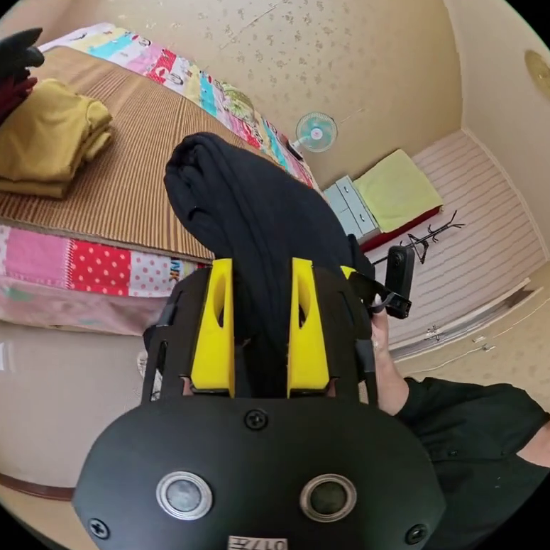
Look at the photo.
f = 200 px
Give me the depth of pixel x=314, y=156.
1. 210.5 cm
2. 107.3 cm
1
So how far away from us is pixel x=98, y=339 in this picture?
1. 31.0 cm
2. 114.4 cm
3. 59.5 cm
3
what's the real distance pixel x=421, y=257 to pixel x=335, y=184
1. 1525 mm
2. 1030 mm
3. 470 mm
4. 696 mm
1
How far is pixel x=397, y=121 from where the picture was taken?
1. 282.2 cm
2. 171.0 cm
2
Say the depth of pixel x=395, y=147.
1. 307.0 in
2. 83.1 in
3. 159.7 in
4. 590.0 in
2
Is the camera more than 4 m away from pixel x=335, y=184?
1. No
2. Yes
1
